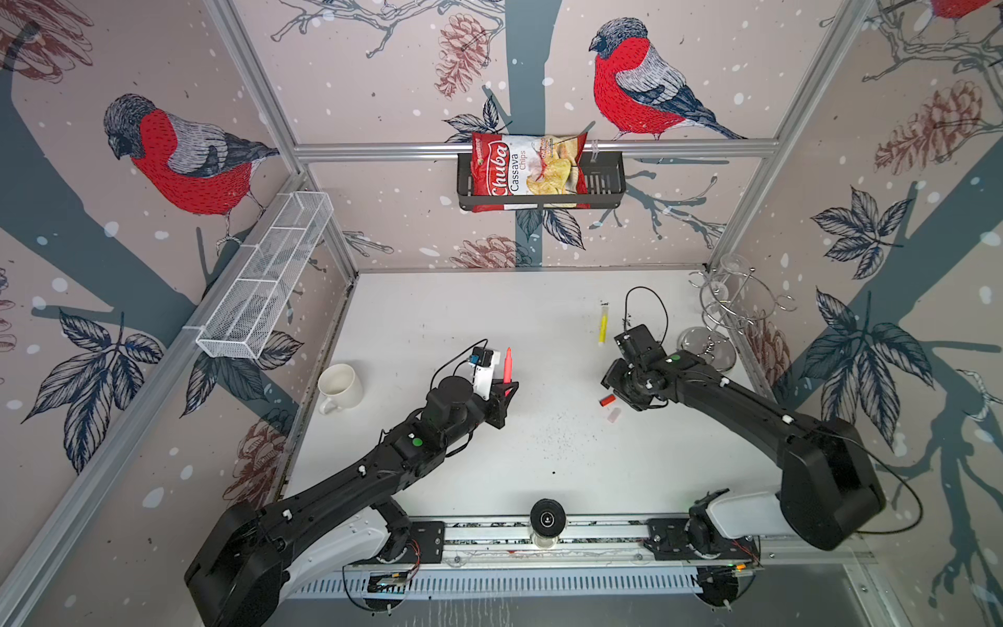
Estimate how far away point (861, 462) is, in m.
0.441
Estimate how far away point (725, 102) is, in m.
0.889
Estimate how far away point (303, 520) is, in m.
0.444
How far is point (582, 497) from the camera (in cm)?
79.9
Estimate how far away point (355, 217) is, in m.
1.127
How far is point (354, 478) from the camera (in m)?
0.511
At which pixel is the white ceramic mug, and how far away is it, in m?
(340, 386), 0.894 m
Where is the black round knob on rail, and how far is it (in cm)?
(547, 517), 67.2 cm
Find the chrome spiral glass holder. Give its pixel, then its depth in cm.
(736, 301), 115.2 cm
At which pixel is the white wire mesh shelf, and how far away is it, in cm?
(238, 328), 70.7 cm
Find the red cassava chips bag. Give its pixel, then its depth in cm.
(503, 164), 89.1 cm
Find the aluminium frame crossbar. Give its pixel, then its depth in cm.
(302, 150), 93.7 cm
